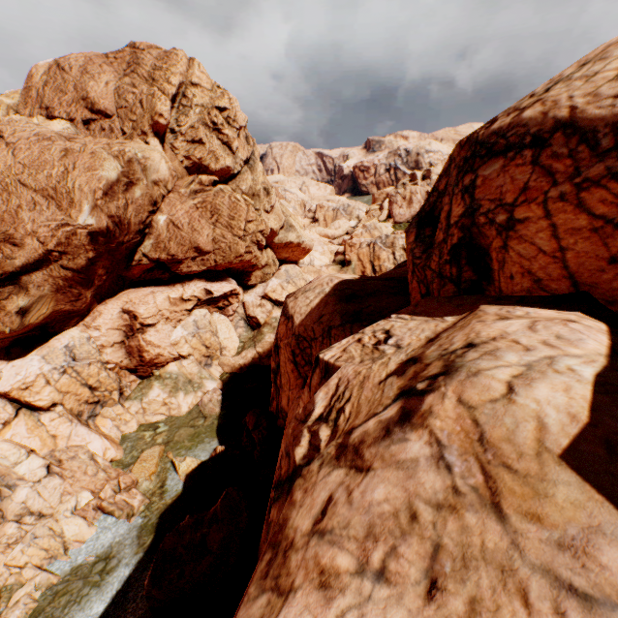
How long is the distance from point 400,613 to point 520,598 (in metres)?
1.24

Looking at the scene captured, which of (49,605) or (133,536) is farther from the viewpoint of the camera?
(133,536)

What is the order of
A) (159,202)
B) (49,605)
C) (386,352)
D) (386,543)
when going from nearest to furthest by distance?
1. (386,543)
2. (386,352)
3. (49,605)
4. (159,202)

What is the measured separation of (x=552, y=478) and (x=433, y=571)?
1768mm

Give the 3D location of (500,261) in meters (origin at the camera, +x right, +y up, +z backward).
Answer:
(5.58, 1.40, -9.04)

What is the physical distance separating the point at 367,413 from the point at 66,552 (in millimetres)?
23965

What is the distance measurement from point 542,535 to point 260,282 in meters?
42.3

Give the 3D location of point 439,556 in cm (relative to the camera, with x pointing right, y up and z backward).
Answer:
(152, -290, -363)

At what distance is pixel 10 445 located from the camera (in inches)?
790

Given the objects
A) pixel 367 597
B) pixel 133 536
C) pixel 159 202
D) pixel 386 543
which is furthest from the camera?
pixel 159 202

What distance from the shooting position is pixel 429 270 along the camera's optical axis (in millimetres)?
11844

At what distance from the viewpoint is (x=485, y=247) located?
9.48m

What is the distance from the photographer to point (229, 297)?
39249 mm

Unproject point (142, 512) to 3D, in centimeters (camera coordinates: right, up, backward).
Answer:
(-1121, -1375, -2091)

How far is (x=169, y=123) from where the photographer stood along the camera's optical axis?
31.2m

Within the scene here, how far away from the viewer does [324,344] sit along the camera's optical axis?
56.4 feet

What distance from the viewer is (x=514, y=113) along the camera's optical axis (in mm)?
9118

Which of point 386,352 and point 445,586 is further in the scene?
point 386,352

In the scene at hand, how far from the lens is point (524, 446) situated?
4094 mm

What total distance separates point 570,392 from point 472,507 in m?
2.17

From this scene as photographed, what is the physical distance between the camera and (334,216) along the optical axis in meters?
79.7

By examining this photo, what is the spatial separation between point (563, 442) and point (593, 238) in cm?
541
